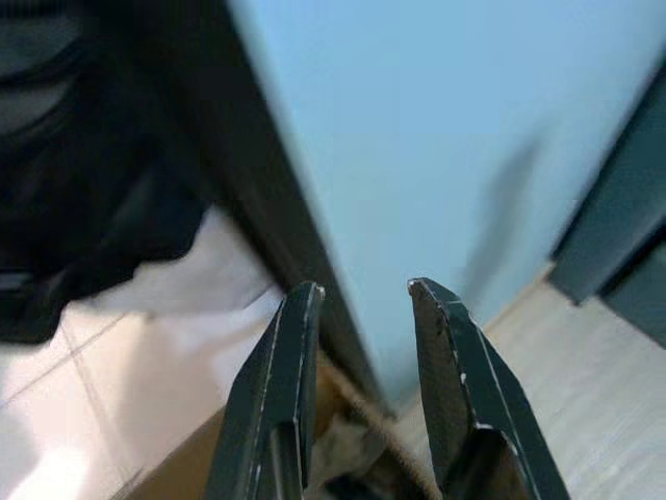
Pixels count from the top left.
quick check: pixel (x=587, y=447) or pixel (x=263, y=432) closer to cam?
=> Pixel (x=263, y=432) is closest.
quick check: pixel (x=276, y=399) or pixel (x=645, y=452) closer to cam?
=> Pixel (x=276, y=399) is closest.
What's the spatial distance between pixel (x=292, y=424) and pixel (x=263, y=432) (millimeters)?
=> Looks like 5 millimetres.
I want to know how far pixel (x=292, y=424) is from the camera. (in millimeters)
=> The camera is 65 millimetres from pixel (x=292, y=424).
What's the distance between pixel (x=275, y=423) and pixel (x=645, y=452) (millimeters)?
=> Best guess: 826 millimetres.
